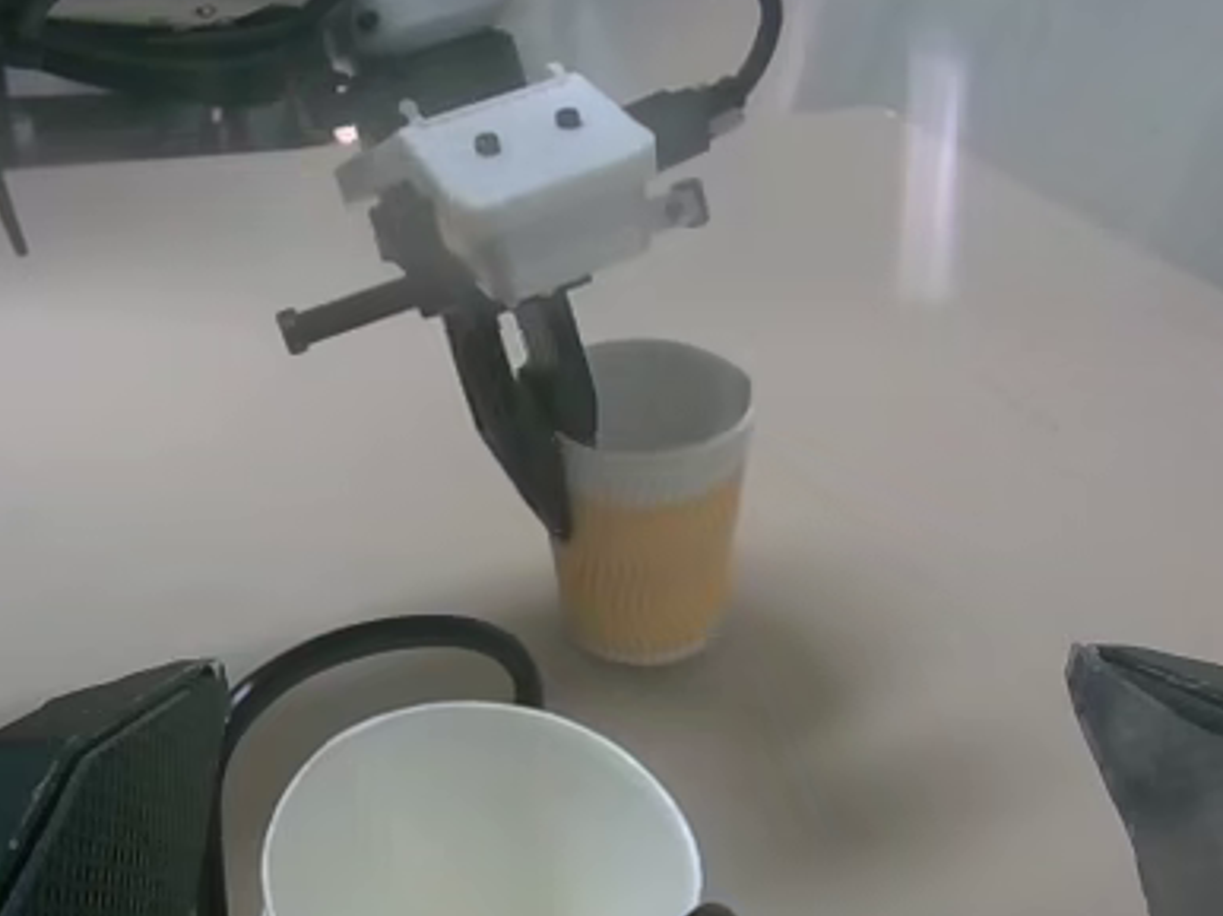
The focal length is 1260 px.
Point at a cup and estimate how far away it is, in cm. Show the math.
Position in the image: (641, 565)
Edges: (626, 664), (670, 344)
Size in pixels = √((670 - 626)² + (664 - 344)²) = 323 px
True size ≈ 10.3 cm
Distance = focal length × true size / size in pixels = 1260 × 10.3 / 323 = 40.2 cm
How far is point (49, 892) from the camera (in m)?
0.068
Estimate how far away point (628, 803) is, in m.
0.223
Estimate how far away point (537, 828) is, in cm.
23.7
